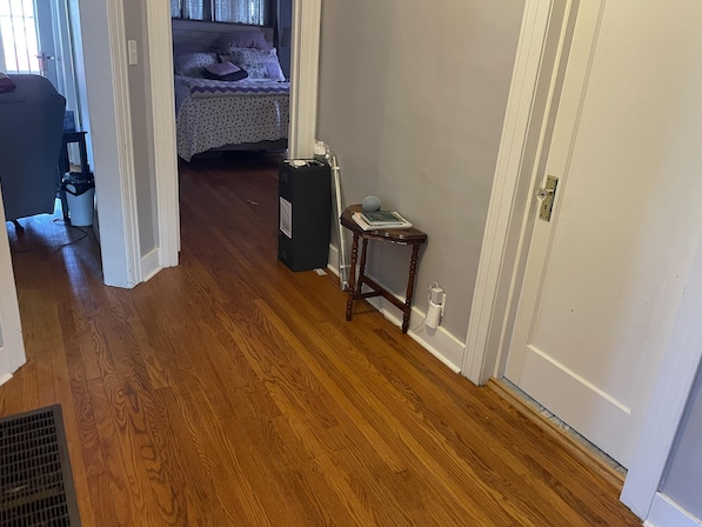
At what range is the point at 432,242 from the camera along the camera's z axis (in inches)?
97.8

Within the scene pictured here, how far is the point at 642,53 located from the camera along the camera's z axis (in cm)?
161

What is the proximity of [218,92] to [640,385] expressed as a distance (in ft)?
14.7

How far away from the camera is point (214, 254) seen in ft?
11.2

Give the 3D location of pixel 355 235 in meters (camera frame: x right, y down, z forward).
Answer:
(0.02, -0.13, 2.62)

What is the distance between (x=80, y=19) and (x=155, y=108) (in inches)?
20.7

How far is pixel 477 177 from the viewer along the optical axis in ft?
7.12

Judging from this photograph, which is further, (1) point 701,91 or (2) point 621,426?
(2) point 621,426

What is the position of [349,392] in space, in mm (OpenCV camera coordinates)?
(-4, 510, 2198)

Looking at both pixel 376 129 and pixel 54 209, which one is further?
pixel 54 209

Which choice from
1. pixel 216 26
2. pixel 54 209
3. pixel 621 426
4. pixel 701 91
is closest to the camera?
pixel 701 91

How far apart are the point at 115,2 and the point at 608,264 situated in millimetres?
2273

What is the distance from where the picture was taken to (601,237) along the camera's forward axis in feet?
5.95

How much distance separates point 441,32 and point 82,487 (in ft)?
6.80

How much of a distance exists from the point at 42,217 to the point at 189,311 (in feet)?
5.91

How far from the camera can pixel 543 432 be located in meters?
2.03

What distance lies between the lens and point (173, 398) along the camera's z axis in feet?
6.85

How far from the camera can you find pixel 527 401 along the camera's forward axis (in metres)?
2.17

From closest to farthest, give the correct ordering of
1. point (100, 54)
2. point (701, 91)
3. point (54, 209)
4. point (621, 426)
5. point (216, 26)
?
point (701, 91)
point (621, 426)
point (100, 54)
point (54, 209)
point (216, 26)

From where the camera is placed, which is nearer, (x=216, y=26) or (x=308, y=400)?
(x=308, y=400)

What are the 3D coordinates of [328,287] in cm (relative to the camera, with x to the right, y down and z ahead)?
(-12, 13, 310)

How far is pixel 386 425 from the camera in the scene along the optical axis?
2026mm

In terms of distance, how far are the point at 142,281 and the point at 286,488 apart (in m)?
1.67
